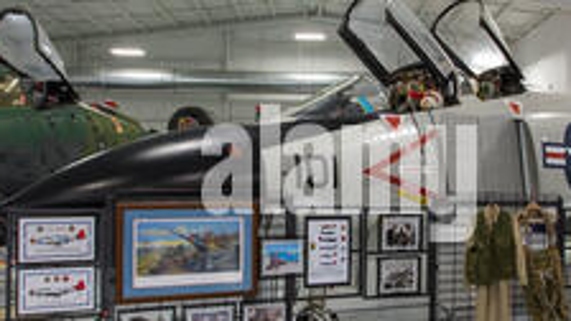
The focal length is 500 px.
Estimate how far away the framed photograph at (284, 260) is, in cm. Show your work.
Edge pixels: (260, 258), (303, 258)
Physical size ≈ 30.2 cm
Size in the image = 303 - 260 = 43 px
Depth = focal length · physical size / size in the image = 500 · 30.2 / 43 = 351.2 cm
